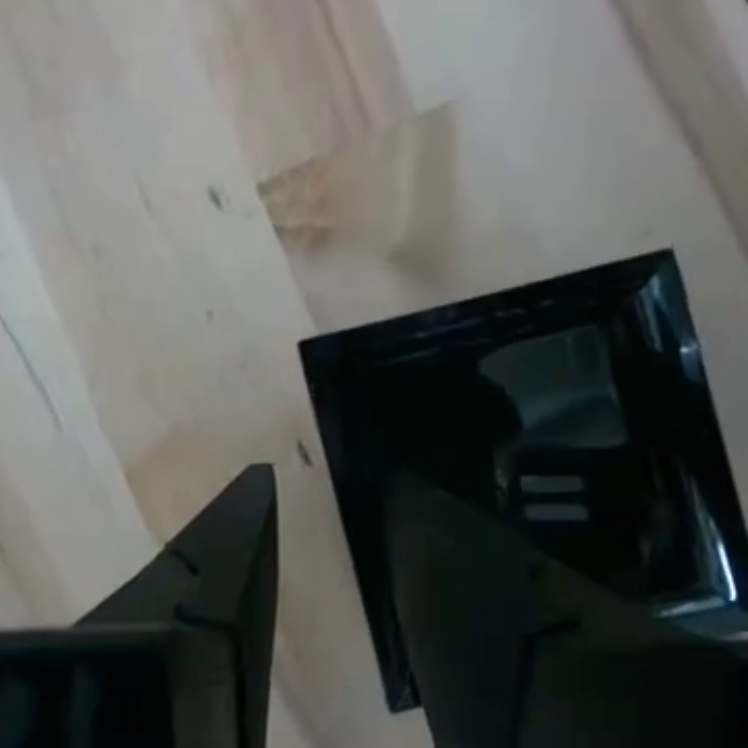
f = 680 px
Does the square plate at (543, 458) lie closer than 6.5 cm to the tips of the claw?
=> yes
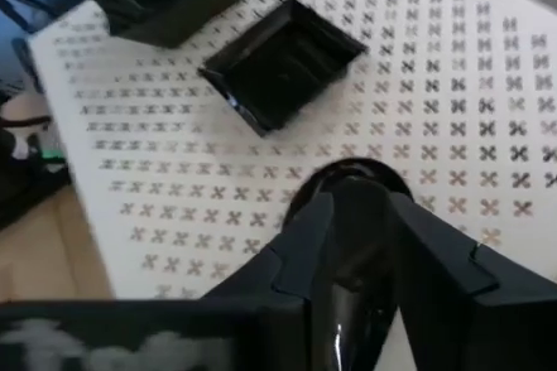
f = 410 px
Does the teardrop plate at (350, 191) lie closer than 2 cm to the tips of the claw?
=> no
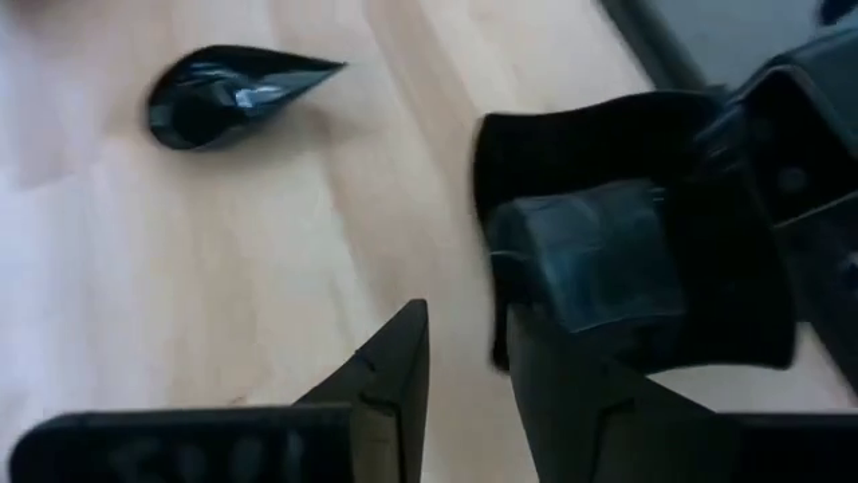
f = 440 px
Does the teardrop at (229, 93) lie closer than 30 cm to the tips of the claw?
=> yes
